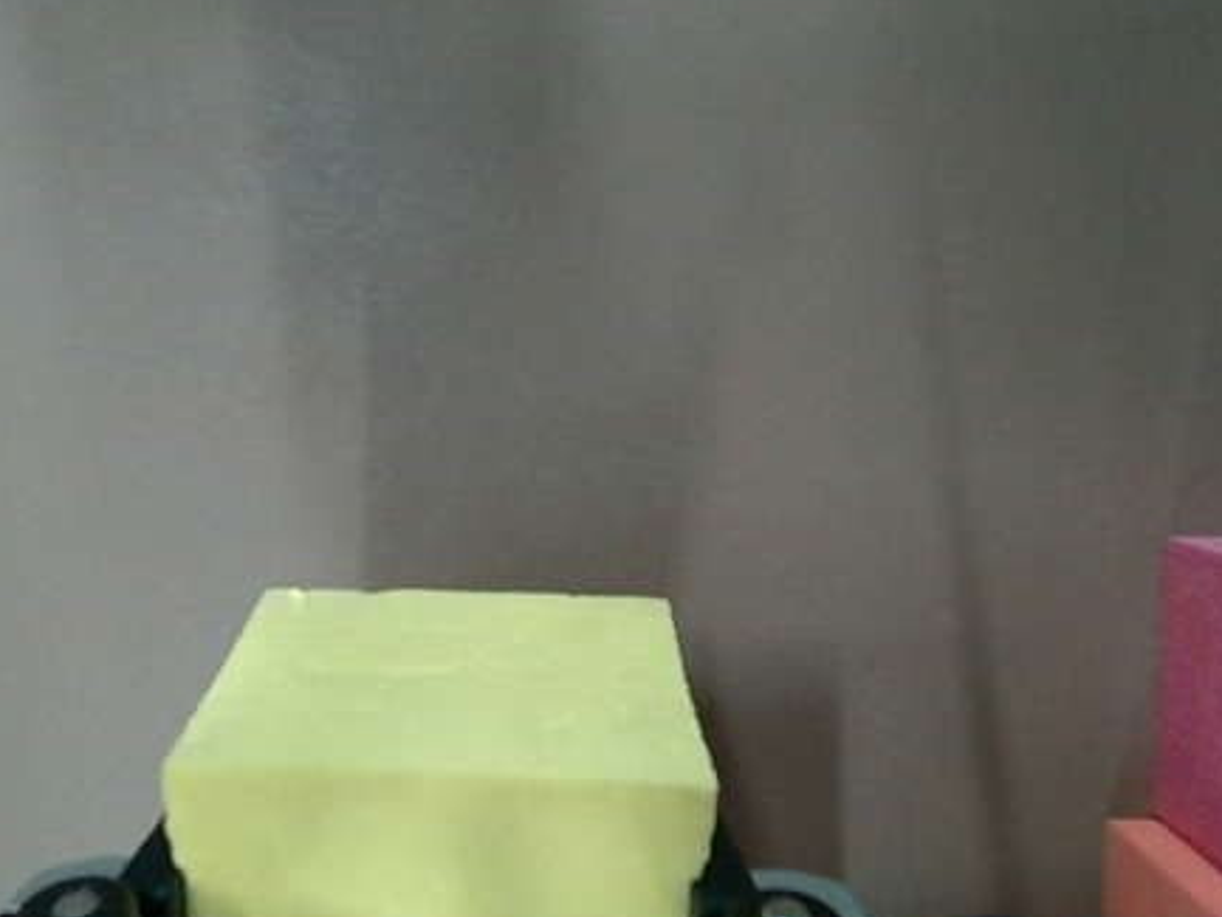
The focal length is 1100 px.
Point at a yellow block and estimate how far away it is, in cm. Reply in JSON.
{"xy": [441, 797], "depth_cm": 12.0}
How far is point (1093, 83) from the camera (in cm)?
22.6
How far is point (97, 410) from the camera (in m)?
0.232
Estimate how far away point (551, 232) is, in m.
0.229
